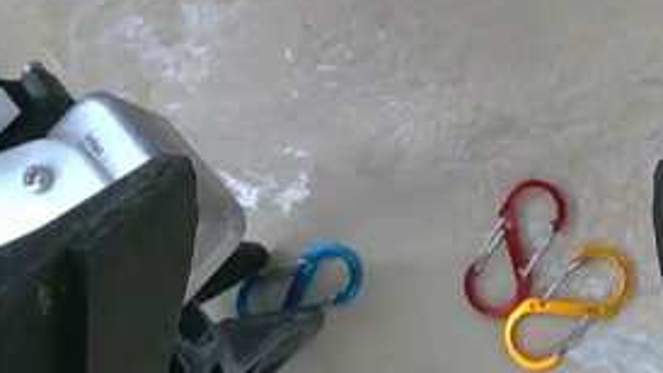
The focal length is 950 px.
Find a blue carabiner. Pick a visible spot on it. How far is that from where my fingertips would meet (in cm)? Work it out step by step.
Where the fingertips would meet: pixel (422, 176), depth ~ 15.0 cm
Blue carabiner: pixel (303, 274), depth ~ 35.8 cm
Ahead = object depth - fingertip depth = 35.8 - 15.0 = 20.8 cm
Right of the fingertips ~ -4.6 cm
Down from the fingertips ~ 5.9 cm
Total distance = sqrt(ahead**2 + right**2 + down**2) = sqrt(20.8**2 + (-4.6)**2 + 5.9**2) = 22.1 cm
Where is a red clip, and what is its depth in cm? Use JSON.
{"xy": [506, 231], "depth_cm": 33.4}
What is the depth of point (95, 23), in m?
0.41
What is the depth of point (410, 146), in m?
0.36
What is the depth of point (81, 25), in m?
0.41
